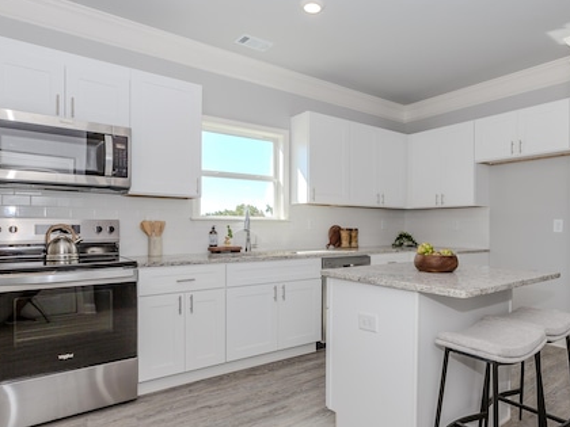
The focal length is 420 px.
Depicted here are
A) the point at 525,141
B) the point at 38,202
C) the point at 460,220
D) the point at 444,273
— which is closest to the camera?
the point at 444,273

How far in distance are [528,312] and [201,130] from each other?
278 cm

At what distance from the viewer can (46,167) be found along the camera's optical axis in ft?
9.35

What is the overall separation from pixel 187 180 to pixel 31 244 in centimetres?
111

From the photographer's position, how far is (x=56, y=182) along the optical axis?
2864 millimetres

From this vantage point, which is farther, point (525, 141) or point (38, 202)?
point (525, 141)

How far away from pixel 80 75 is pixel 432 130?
3.43m

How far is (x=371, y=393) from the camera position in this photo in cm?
206

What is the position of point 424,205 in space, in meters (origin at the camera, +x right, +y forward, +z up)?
(1.63, 4.72, 0.09)

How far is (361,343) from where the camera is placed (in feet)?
6.96

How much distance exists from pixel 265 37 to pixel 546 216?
3108 mm

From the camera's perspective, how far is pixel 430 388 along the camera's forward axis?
1.86 metres

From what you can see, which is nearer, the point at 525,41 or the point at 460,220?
the point at 525,41

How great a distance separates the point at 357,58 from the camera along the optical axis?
151 inches

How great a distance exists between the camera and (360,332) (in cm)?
213

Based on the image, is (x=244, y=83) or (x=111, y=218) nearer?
(x=111, y=218)

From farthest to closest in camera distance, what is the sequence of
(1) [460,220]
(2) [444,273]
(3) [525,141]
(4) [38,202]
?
(1) [460,220], (3) [525,141], (4) [38,202], (2) [444,273]

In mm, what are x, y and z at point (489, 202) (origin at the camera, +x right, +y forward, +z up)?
(2260, 4376, 120)

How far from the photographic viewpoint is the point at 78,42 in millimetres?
3280

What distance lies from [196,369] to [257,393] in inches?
20.4

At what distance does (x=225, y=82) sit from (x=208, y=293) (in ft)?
6.37

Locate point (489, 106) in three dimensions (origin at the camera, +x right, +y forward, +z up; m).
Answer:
(2.20, 4.30, 1.15)

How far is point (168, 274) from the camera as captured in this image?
118 inches
